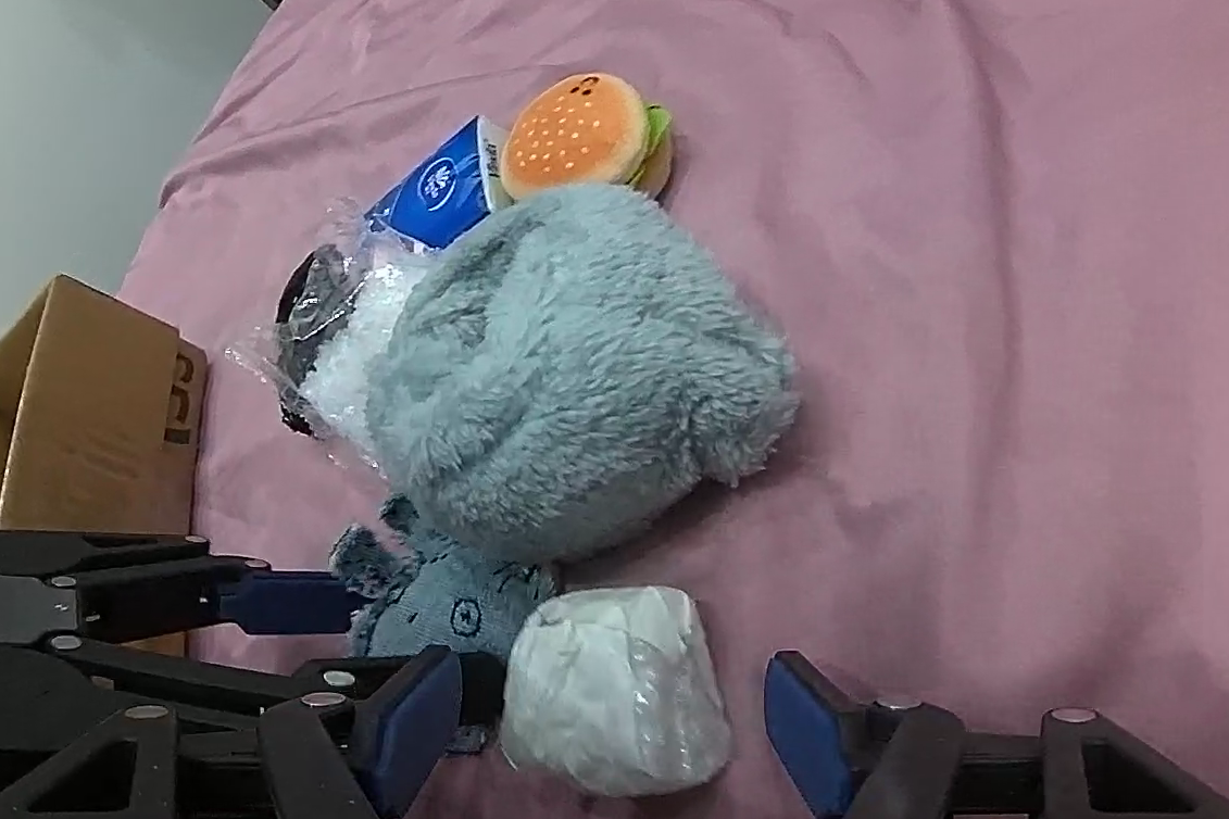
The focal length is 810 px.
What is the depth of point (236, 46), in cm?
142.8
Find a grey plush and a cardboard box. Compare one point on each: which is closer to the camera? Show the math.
Grey plush: pixel (574, 367), depth ≈ 15.6 cm
Cardboard box: pixel (78, 416), depth ≈ 30.5 cm
Comparison: 15.6 < 30.5
Answer: grey plush
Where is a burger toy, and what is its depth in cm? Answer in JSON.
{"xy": [591, 127], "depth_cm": 23.2}
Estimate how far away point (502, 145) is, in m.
0.285
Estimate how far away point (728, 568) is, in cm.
18.3
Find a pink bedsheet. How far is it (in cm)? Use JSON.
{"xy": [1051, 73], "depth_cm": 18.3}
